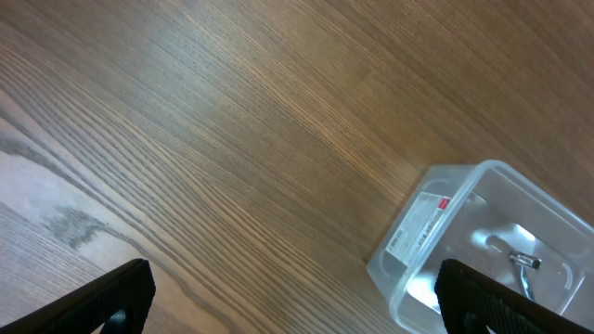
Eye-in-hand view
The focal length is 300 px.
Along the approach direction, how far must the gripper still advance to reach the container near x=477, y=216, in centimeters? Approx. 25.4 cm.
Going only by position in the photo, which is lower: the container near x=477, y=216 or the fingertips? The fingertips are lower in the photo.
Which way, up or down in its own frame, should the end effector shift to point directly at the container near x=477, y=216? Move the gripper down.
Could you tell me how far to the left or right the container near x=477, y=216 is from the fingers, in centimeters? I'd say 23.5 cm right.
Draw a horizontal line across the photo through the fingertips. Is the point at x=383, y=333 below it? Yes.
